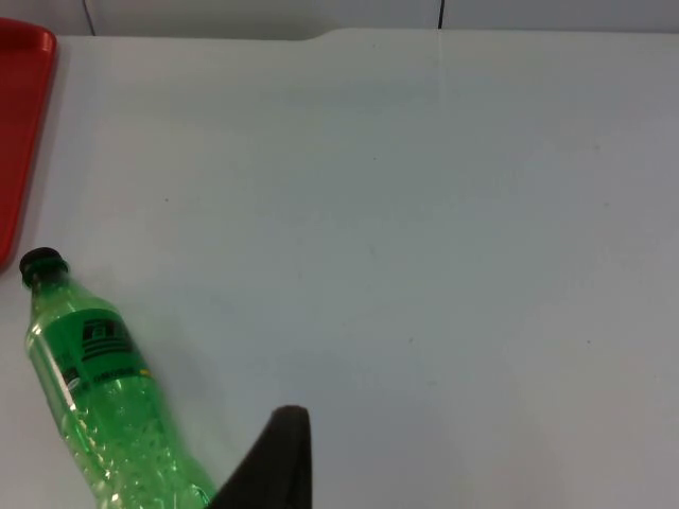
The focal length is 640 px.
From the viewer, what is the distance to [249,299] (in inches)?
19.26

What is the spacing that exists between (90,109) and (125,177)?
0.114 m

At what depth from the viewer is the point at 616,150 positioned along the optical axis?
1.965 ft

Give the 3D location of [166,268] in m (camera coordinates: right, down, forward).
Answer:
(-0.135, -0.003, 0.510)

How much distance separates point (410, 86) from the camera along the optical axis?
0.667 m

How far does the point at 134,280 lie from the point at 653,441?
0.382 meters

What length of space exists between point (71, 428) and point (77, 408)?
0.012 m

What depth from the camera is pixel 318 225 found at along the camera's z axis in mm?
539

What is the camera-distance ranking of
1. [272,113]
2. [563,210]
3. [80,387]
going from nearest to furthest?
[80,387], [563,210], [272,113]

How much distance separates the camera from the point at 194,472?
38.9 centimetres

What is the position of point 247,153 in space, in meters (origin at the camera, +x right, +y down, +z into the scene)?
(-0.084, -0.111, 0.600)

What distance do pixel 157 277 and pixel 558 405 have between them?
1.009ft

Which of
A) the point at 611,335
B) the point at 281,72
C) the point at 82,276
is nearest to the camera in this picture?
the point at 611,335

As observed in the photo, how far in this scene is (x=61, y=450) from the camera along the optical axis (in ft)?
1.354

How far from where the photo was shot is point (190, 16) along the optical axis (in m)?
0.743

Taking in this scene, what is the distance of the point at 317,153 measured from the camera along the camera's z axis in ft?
1.967

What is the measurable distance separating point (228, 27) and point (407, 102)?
249 millimetres

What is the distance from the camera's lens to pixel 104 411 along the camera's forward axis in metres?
0.372

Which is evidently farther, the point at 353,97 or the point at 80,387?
the point at 353,97

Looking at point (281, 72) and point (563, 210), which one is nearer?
point (563, 210)

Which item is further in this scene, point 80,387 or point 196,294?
point 196,294

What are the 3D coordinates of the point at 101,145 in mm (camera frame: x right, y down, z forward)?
(-221, -119, 609)

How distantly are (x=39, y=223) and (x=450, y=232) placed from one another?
34.1 cm
